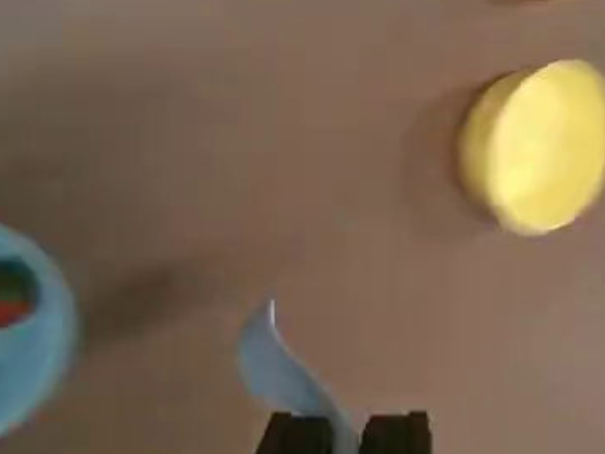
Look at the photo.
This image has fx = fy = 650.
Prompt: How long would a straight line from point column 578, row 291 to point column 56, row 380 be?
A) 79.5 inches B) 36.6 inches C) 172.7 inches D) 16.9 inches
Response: D

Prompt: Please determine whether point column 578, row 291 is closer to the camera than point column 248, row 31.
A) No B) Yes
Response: A

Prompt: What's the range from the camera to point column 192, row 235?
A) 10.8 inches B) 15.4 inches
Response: B

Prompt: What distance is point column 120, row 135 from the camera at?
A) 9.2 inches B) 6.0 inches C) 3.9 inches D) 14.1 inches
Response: D

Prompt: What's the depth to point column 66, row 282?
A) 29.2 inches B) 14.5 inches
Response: B

